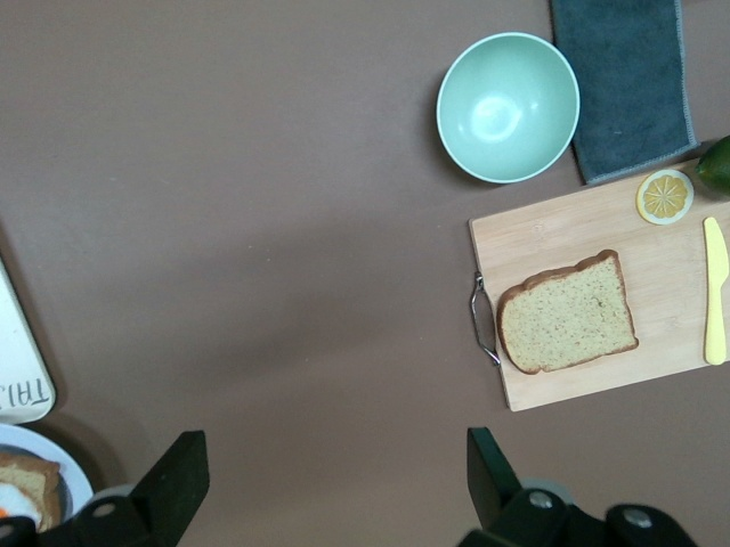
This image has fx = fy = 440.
What's the as-the-crow-flies distance from the plain light-brown bread slice @ 566,318 to the pale round plate @ 70,489? Answer in cm. Number only.
Answer:
61.5
how wide the plain light-brown bread slice @ 566,318 is? Answer in cm. Number only.
Answer:
14.4
